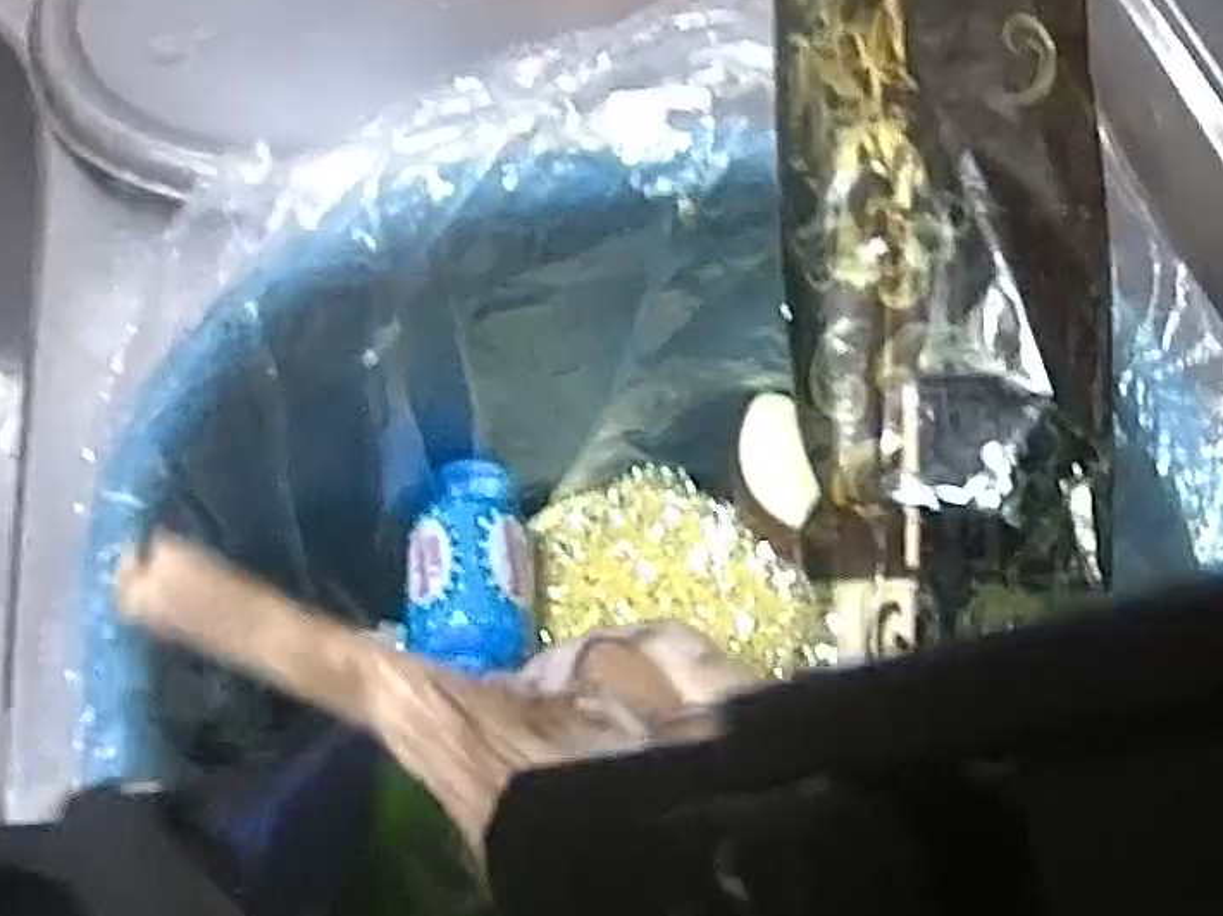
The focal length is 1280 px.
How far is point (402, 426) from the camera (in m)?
0.224
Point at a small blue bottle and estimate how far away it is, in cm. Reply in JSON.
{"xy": [465, 550], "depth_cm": 23.6}
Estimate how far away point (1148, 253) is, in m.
0.192
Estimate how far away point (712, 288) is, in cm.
22.0
